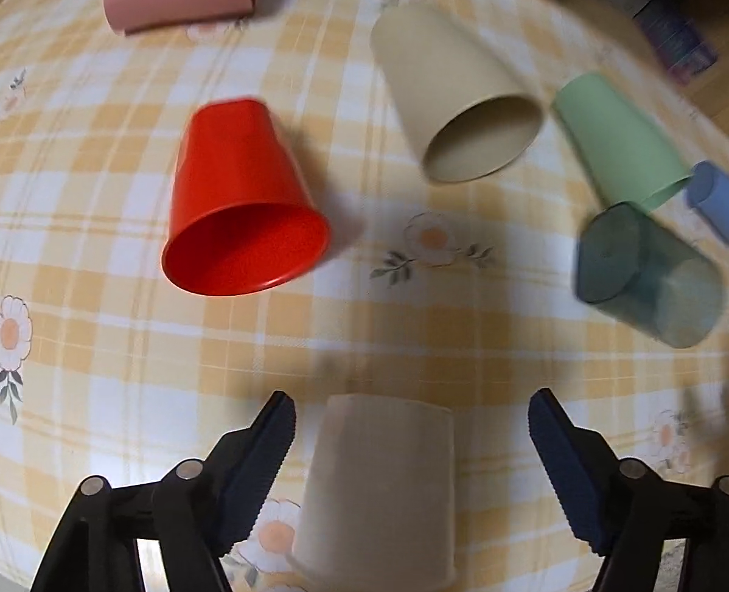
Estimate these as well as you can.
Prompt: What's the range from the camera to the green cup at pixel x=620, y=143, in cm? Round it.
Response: 19 centimetres.

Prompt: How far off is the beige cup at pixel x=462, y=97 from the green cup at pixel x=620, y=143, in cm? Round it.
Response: 13 centimetres.

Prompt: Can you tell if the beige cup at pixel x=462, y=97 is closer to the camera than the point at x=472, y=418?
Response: Yes.

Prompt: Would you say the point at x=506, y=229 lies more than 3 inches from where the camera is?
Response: Yes.

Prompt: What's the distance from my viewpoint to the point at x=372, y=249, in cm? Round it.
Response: 18 centimetres.

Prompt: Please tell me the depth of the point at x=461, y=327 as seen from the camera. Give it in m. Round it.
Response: 0.18 metres.

